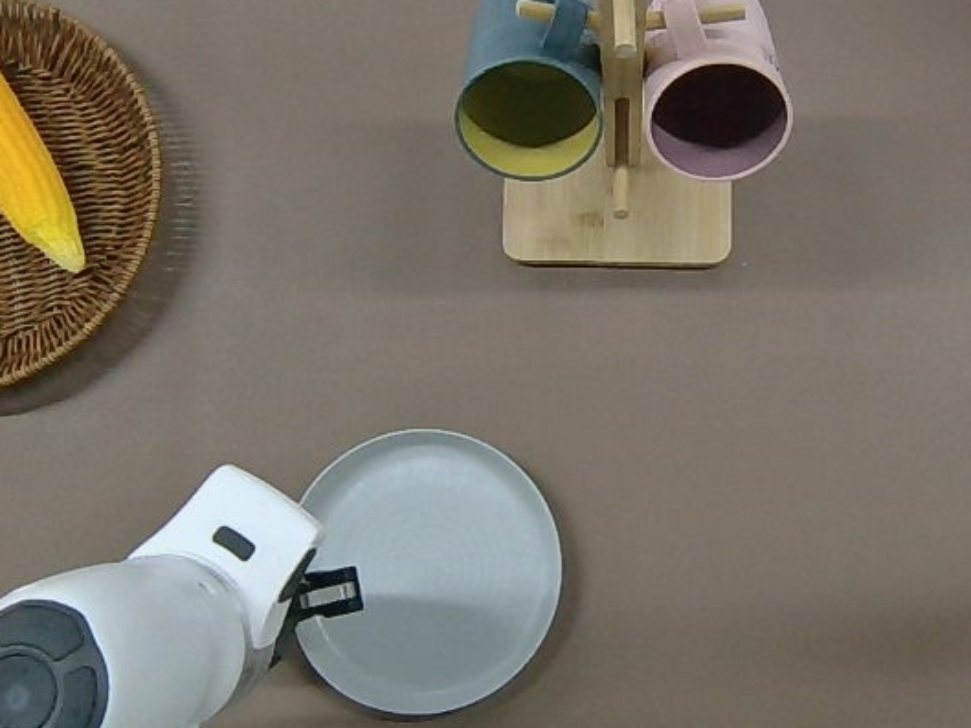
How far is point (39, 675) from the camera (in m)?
0.493
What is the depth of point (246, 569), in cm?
63.6
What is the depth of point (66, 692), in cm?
49.2
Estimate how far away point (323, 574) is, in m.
0.780
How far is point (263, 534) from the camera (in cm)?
64.2
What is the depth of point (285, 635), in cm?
69.8
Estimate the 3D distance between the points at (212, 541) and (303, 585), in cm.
10.6
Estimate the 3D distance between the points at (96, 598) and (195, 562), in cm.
10.5
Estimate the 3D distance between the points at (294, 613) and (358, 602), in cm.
5.0
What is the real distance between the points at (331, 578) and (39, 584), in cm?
25.0
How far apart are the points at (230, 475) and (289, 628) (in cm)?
10.5
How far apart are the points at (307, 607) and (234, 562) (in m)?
0.105
